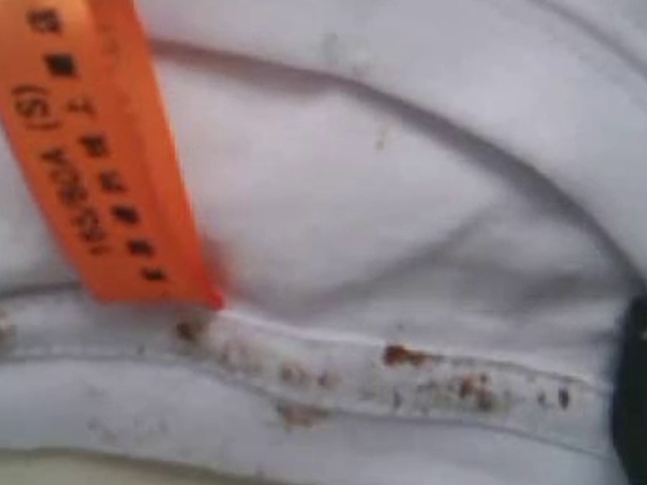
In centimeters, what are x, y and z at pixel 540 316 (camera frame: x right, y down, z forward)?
(2.8, 0.9, 12.5)

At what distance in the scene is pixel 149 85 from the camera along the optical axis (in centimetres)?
10.1

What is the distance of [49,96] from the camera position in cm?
9.2

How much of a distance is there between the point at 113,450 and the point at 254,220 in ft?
0.131

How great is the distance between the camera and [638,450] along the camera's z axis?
122 millimetres

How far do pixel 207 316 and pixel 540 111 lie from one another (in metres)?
0.049

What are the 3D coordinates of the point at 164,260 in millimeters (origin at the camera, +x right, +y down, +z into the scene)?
(-18, 2, 108)

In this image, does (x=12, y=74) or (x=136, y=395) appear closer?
(x=12, y=74)

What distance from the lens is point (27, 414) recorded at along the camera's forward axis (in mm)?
128

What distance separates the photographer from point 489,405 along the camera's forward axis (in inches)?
5.12

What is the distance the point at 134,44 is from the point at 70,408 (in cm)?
5.5

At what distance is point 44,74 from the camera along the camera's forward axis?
0.091 metres

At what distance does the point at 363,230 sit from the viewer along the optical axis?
11.9cm

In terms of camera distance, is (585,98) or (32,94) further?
(585,98)

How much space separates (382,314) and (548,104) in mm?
35

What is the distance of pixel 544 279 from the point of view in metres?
0.123

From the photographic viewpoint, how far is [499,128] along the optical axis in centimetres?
11.2

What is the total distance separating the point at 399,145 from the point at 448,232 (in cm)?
1.3

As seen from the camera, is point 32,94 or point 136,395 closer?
point 32,94

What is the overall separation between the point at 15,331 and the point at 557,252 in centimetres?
7.1

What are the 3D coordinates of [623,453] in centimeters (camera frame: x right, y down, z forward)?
(3.7, 2.6, 12.5)
